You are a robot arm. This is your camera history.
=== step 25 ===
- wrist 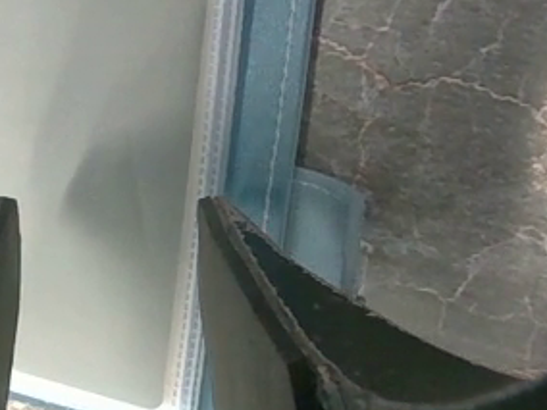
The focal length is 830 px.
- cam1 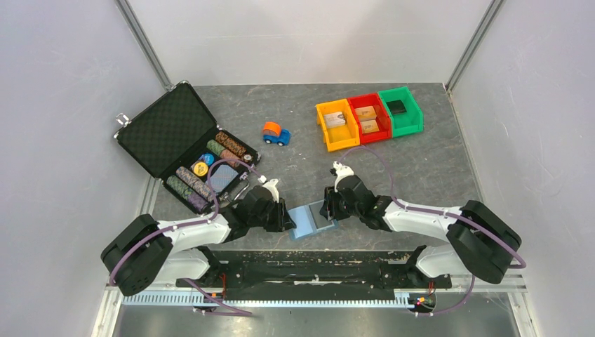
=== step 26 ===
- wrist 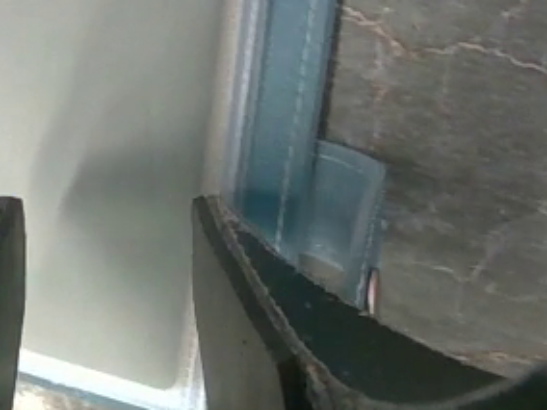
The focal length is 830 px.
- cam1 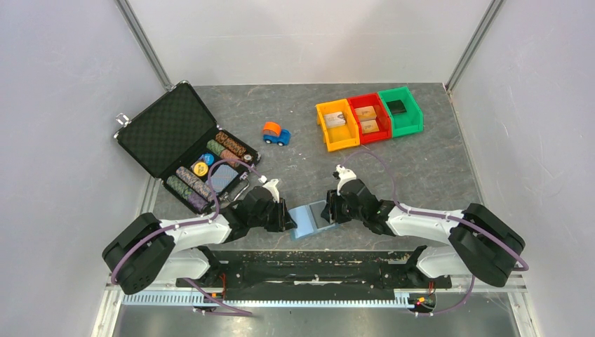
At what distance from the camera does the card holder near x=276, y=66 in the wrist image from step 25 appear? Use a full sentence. The camera is 155 mm from the card holder near x=276, y=66 in the wrist image from step 25.
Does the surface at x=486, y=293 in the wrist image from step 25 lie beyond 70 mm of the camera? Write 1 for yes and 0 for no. 1
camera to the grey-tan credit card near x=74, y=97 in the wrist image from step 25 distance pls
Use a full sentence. The camera is 162 mm from the grey-tan credit card near x=74, y=97 in the wrist image from step 25.
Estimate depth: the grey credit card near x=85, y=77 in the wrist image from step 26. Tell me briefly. Roughly 156 mm from the viewpoint.
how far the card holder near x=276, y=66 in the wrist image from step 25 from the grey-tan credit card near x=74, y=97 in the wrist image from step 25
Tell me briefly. Straight line: 41 mm.
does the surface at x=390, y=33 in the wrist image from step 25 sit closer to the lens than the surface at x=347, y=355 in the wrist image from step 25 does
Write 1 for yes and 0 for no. 0
